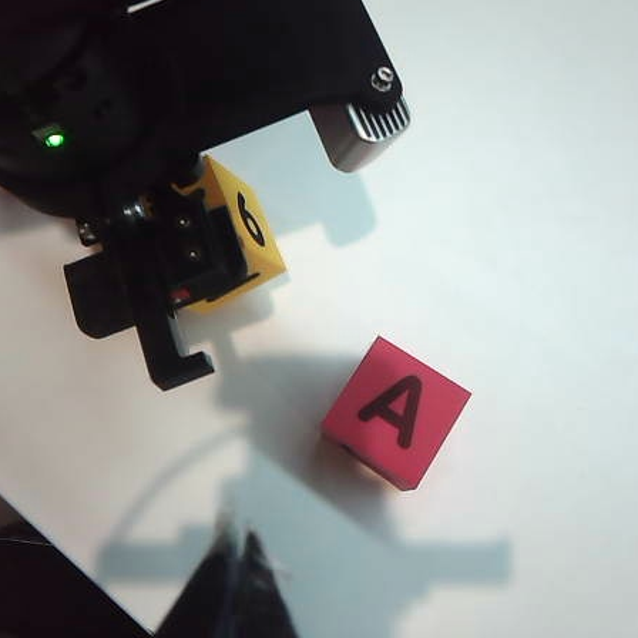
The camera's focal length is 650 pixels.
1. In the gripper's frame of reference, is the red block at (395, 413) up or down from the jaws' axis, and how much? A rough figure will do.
It's 5 inches down.
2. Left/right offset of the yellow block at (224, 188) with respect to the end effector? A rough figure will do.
Best guess: 1 inch left.
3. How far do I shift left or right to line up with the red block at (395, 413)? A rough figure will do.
Looks like 2 inches right.
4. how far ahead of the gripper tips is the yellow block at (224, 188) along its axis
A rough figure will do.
Roughly 8 inches.
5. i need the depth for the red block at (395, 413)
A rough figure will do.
Approximately 12 inches.
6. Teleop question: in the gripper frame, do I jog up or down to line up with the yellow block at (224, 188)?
You'd move down.
